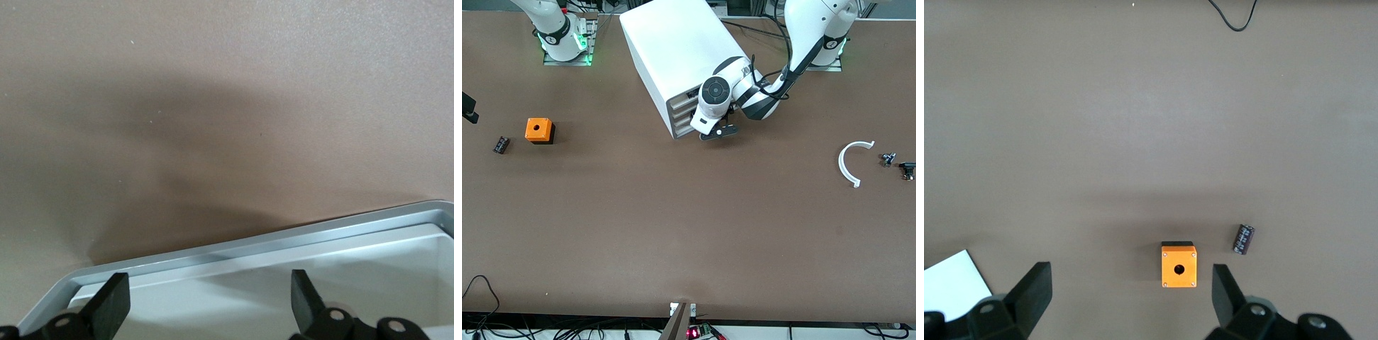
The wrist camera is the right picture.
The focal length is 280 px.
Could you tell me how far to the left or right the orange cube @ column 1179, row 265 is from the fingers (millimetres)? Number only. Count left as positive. -72
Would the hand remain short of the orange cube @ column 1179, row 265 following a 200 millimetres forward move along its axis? Yes.
